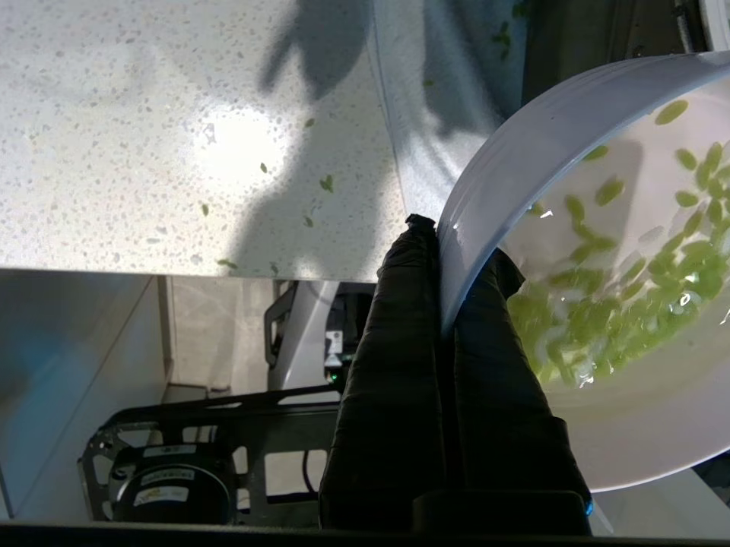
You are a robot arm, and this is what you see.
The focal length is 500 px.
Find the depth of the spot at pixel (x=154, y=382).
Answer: 1.316 metres.
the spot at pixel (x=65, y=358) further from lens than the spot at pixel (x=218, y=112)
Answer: Yes.
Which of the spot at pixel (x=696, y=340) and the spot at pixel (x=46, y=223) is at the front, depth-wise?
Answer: The spot at pixel (x=696, y=340).
